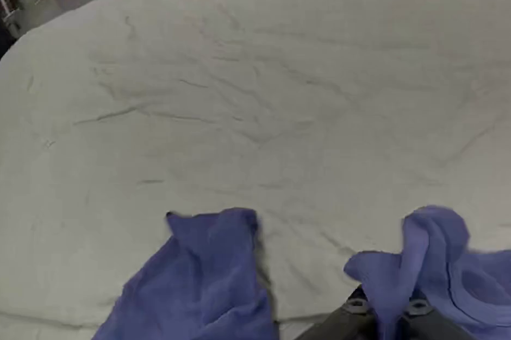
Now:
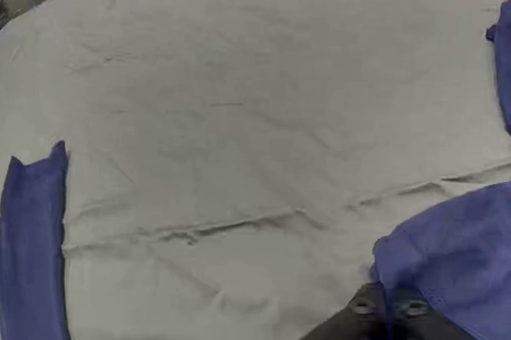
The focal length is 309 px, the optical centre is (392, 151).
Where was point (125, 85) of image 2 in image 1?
[152, 141]
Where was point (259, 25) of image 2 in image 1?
[285, 78]
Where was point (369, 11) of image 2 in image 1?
[398, 63]
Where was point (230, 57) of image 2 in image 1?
[258, 119]
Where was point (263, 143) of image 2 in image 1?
[298, 226]
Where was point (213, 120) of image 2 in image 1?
[246, 196]
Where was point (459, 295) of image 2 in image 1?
out of view
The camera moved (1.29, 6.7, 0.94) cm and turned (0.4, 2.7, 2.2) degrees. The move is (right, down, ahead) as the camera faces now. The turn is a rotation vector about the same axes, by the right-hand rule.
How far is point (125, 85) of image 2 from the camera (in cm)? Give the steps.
In image 1: (152, 141)
Lens distortion: too large to triangulate
Estimated depth ≈ 22.8 cm
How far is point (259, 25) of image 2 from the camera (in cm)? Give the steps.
In image 1: (285, 78)
Lens distortion: too large to triangulate
Estimated depth ≈ 30.2 cm
